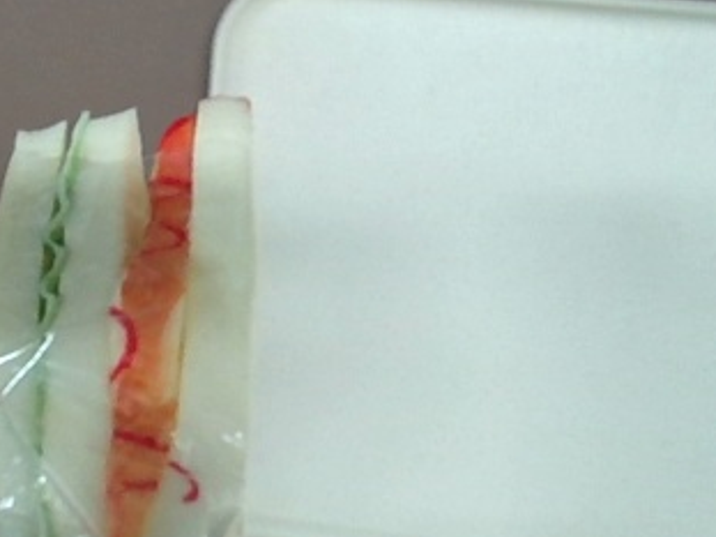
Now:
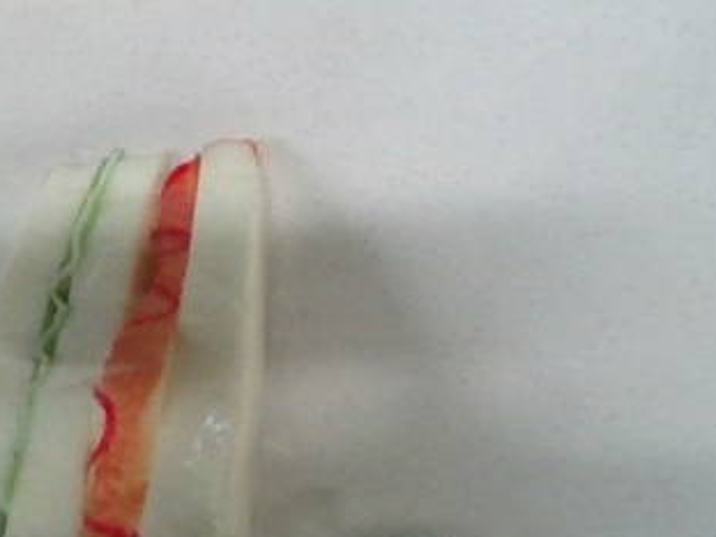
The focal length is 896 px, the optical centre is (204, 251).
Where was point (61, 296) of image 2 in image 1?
moved
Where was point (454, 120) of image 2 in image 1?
[519, 109]
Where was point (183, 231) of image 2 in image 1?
moved
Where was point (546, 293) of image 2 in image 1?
[545, 198]
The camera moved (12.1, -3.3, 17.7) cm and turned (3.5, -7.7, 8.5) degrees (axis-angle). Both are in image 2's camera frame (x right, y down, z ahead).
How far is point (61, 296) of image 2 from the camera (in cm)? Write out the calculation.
Match in image 1: it moved, so can't triangulate
Estimated depth ~ 17.5 cm
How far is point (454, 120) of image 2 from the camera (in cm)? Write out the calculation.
Match in image 1: (519, 109)
Lens distortion: small
Without the rotation = (519, 109) rotated by (-3.5, 7.7, -8.5) degrees = (635, 102)
Shift in x = 635 - 454 = 181 px
Pixels from centre = 635 - 204 = 431 px
Depth = (focal length * move right - pixels from centre * move ahead) / shift = (896 * 12.1 - 431 * 17.7) / 181 = (10841.6 - 7628.7) / 181 = 3212.9 / 181 = 17.8 cm
